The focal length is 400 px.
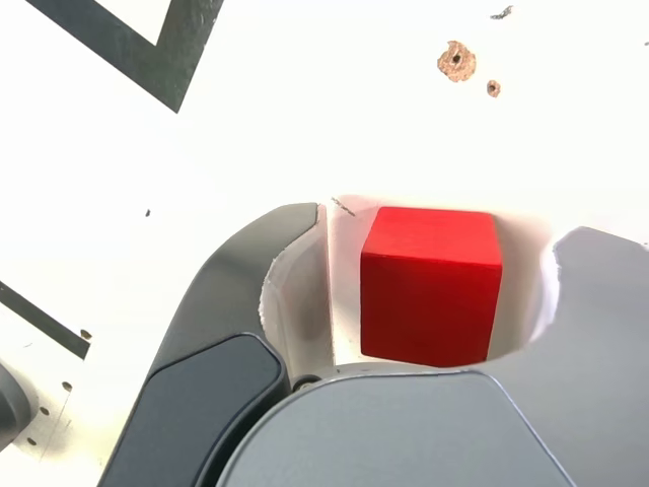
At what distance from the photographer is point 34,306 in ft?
0.818

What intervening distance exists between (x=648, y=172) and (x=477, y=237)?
0.058 metres

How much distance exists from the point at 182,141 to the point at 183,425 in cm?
13.3

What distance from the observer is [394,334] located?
124 millimetres

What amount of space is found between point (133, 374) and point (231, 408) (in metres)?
0.222

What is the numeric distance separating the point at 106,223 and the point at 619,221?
22.0 cm

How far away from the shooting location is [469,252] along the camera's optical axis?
0.116m

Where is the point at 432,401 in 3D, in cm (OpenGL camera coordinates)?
(1.6, -2.3, -5.7)

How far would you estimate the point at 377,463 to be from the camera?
51 mm

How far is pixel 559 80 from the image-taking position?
12.0 centimetres

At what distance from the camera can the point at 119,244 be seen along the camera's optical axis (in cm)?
20.4

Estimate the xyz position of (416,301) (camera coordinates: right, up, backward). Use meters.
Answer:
(0.028, -0.017, -0.118)

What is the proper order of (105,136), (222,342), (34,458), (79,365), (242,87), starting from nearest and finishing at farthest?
1. (222,342)
2. (242,87)
3. (105,136)
4. (79,365)
5. (34,458)

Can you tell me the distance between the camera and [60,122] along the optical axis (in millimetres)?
181

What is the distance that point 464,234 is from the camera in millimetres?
127

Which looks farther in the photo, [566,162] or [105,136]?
[105,136]

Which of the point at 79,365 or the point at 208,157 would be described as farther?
the point at 79,365

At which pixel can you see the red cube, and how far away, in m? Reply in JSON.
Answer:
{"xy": [430, 285], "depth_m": 0.115}
